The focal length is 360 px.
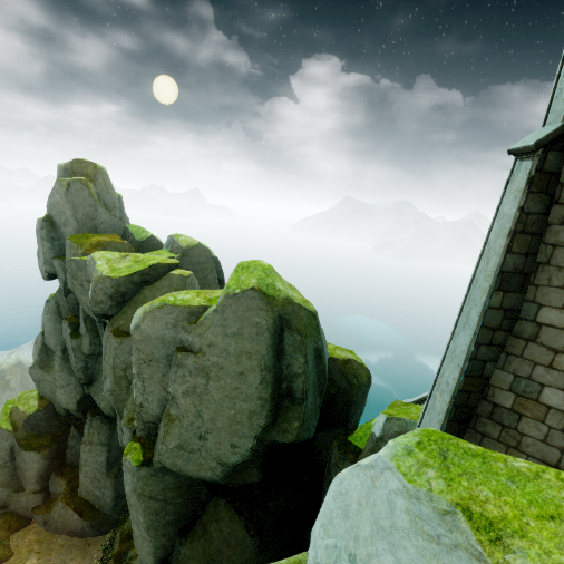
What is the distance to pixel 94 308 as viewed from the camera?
489 inches

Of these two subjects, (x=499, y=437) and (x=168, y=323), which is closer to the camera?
(x=499, y=437)

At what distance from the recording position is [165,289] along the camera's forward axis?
42.4 ft

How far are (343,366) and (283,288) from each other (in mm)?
4697

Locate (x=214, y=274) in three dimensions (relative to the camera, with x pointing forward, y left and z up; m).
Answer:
(16.81, 3.25, 0.25)

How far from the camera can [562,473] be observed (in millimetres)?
3348

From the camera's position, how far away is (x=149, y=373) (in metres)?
9.23

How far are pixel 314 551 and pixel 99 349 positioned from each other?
53.5 ft

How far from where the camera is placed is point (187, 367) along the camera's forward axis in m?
8.55

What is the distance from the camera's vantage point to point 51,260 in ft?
57.8

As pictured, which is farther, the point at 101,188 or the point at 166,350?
the point at 101,188

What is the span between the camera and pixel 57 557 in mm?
16973

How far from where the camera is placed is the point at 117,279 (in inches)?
488

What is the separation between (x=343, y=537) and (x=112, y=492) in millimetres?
20713

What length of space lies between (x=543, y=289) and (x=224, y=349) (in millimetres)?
6588

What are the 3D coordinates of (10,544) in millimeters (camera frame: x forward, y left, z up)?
(17289, 14697, -14217)

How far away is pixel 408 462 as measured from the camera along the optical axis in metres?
3.49

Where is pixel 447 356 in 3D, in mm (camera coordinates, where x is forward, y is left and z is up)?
(7816, -3551, -1651)

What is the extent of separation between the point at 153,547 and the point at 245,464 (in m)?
4.28

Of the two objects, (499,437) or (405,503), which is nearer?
(405,503)

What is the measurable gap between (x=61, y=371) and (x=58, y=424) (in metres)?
4.89

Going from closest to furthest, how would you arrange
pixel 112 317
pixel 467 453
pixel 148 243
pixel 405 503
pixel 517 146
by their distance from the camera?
pixel 405 503 → pixel 467 453 → pixel 517 146 → pixel 112 317 → pixel 148 243

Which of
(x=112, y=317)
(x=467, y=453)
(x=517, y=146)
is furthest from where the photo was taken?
(x=112, y=317)
